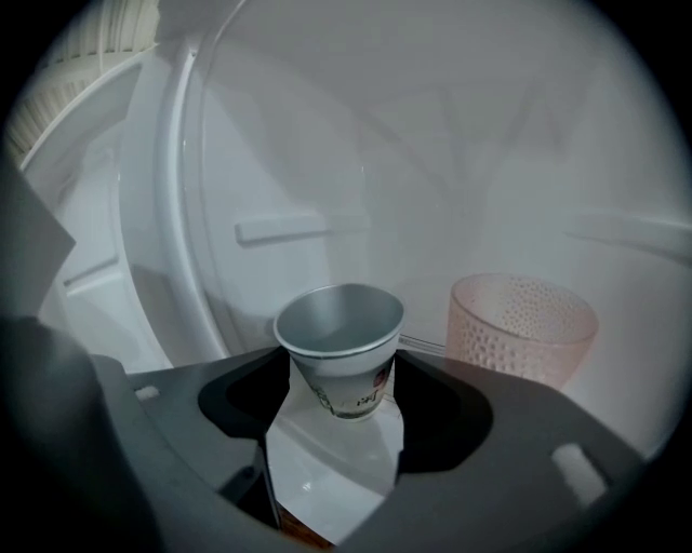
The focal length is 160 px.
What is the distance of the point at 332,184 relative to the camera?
0.14m

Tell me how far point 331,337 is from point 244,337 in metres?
0.06

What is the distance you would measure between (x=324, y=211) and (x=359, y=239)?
55mm

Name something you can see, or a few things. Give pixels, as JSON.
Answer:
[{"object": "pink tumbler", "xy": [521, 325]}, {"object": "white cabinet shelf", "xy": [325, 476]}]

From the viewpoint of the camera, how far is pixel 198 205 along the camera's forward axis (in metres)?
0.07

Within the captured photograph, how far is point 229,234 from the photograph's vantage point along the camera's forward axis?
0.08 m

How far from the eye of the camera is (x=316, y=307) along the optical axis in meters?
0.10

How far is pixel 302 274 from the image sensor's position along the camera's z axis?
12.7 cm

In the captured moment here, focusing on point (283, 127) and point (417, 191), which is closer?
point (283, 127)

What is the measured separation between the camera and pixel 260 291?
0.330 feet

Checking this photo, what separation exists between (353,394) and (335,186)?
165 mm

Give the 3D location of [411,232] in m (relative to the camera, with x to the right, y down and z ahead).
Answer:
(0.070, -0.041, 0.159)

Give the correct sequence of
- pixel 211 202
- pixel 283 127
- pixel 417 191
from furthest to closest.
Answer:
pixel 417 191, pixel 283 127, pixel 211 202

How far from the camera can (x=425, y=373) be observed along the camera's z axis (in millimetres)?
56

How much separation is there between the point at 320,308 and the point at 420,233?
123 mm

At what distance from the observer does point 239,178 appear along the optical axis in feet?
0.27

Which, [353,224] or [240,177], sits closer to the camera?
[240,177]

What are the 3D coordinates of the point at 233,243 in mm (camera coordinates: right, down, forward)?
(-66, -17, 85)
